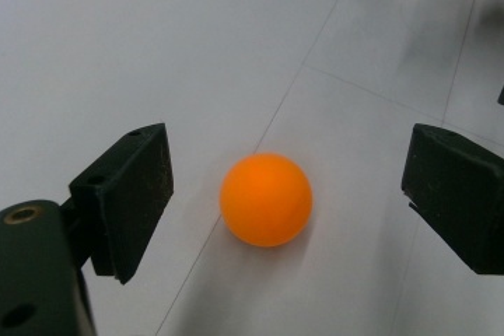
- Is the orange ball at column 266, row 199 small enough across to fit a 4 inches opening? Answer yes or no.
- Yes.
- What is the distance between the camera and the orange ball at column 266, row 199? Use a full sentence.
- Along the camera's viewing axis, the orange ball at column 266, row 199 is 115 millimeters out.
